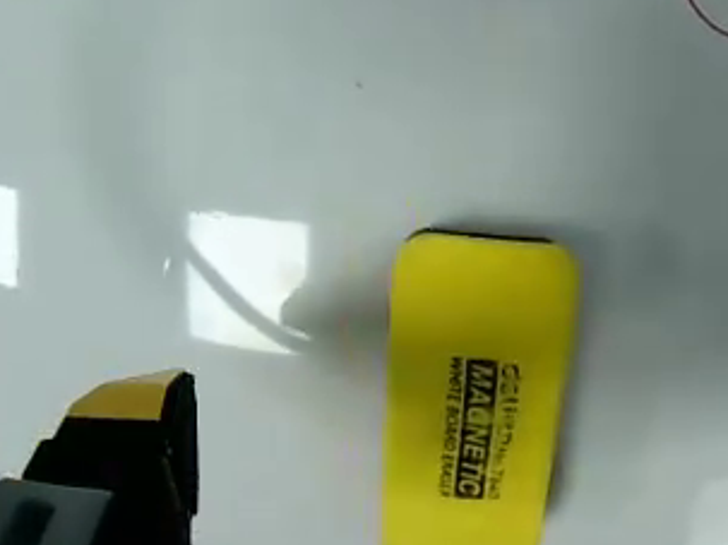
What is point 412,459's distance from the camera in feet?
0.457

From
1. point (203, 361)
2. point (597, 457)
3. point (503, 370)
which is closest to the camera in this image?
point (503, 370)

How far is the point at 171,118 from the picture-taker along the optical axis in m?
0.167

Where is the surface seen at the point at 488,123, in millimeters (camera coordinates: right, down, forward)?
(38, -46, 147)

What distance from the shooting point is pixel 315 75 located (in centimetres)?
15.5

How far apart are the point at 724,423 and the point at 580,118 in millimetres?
125

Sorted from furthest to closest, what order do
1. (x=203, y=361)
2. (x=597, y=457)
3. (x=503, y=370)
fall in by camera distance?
1. (x=203, y=361)
2. (x=597, y=457)
3. (x=503, y=370)

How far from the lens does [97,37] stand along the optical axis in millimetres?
170

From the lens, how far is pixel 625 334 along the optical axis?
14.8cm

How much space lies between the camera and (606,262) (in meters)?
0.146

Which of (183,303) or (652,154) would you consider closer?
(652,154)

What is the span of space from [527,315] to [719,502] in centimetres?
12.8

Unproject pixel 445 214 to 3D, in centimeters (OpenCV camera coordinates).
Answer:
(2.5, -1.8, 15.3)

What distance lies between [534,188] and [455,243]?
3.7cm

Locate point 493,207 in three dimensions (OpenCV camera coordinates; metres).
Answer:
(0.040, -0.020, 0.150)

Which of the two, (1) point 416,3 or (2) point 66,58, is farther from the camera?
(2) point 66,58

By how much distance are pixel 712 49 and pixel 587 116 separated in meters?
0.055

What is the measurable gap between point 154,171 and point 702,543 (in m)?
0.257

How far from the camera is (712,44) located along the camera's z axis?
128mm

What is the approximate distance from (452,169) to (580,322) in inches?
2.51

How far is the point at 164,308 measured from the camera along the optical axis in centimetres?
17.7

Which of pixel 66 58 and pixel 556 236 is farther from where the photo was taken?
pixel 66 58

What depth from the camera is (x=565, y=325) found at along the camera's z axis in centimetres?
12.7
